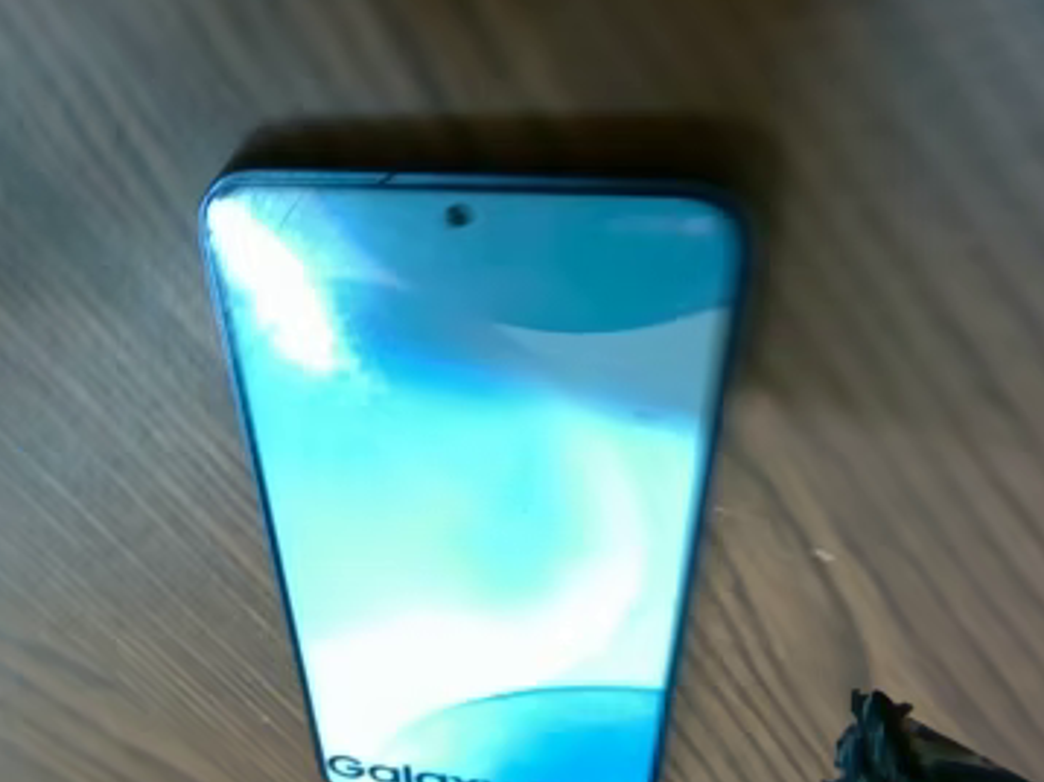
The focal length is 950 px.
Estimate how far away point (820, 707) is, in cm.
18.5
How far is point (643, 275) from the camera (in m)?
0.126
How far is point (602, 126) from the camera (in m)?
0.124
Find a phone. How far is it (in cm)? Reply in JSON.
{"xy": [476, 319], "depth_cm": 13.6}
